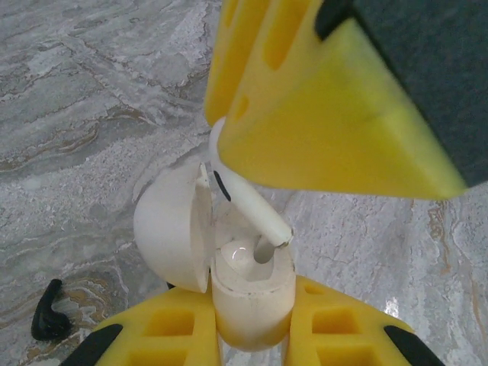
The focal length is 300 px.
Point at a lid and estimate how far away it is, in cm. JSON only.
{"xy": [173, 232], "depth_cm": 6.4}
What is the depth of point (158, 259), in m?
0.07
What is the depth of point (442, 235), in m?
0.21
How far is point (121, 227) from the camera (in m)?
0.20
